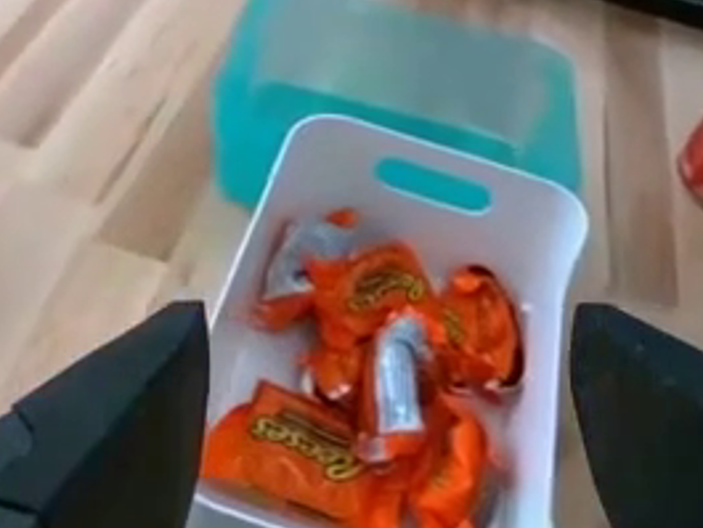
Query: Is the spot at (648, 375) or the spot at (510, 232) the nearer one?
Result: The spot at (648, 375).
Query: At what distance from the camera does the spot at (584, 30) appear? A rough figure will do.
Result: 25 in.
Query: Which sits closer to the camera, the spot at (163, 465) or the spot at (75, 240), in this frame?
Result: The spot at (163, 465).
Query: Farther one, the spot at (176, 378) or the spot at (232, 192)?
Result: The spot at (232, 192).
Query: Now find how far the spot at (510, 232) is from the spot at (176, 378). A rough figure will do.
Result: 13 in.
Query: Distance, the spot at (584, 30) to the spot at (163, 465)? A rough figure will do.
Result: 24 in.
